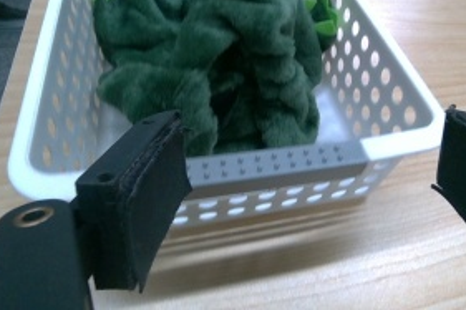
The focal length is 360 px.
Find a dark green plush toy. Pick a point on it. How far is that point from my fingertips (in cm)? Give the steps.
Where the fingertips would meet: pixel (306, 135), depth ≈ 11.4 cm
Dark green plush toy: pixel (213, 45), depth ≈ 16.6 cm
Ahead = object depth - fingertip depth = 16.6 - 11.4 = 5.2 cm
Right of the fingertips ≈ -3.8 cm
Down from the fingertips ≈ -3.8 cm
Straight-line distance = sqrt(ahead^2 + right^2 + down^2) = sqrt(5.2^2 + (-3.8)^2 + (-3.8)^2) = 7.5 cm
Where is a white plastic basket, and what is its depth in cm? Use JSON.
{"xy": [382, 111], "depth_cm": 20.2}
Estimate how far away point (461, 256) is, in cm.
19.9
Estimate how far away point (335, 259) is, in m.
0.189
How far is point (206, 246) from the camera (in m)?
0.185
